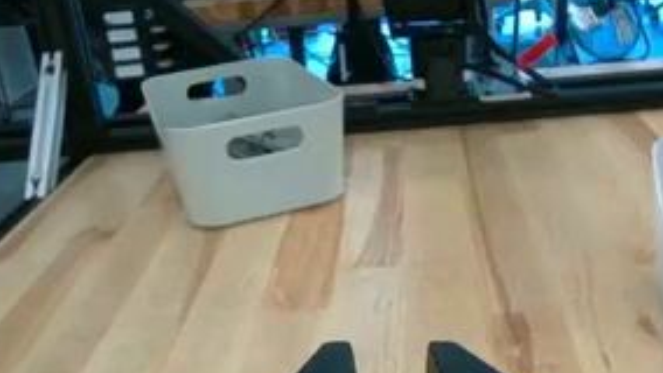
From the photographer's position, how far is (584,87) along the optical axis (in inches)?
30.42

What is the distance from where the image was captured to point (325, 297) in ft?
1.516

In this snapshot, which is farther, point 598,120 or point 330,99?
point 598,120

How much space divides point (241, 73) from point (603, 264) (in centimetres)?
39.5

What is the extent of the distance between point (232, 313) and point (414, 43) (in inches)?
15.06

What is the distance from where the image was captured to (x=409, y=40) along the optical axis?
0.745 m

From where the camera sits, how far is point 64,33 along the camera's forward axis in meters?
0.754

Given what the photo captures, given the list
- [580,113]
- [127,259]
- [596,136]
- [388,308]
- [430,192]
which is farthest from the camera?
[580,113]

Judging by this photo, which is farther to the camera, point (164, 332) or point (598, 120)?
point (598, 120)

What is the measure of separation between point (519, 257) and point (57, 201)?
0.405 metres

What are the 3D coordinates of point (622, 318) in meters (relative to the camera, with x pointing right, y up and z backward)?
(0.157, -0.071, -0.405)

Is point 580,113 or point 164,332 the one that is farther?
point 580,113

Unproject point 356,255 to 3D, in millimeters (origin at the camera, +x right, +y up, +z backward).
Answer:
(16, -47, -512)

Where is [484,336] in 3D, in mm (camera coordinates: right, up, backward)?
(82, -81, -402)

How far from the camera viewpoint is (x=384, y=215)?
56.4cm

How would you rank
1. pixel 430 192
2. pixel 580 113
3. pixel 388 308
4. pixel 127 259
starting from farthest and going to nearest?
pixel 580 113 > pixel 430 192 > pixel 127 259 > pixel 388 308

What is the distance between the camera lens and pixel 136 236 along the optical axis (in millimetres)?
578

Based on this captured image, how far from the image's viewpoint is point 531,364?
37.5 cm

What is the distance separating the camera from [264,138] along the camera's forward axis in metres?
0.580

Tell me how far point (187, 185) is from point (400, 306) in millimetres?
200

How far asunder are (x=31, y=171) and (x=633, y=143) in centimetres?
53.3

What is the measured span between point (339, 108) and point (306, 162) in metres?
0.046

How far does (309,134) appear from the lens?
569 mm
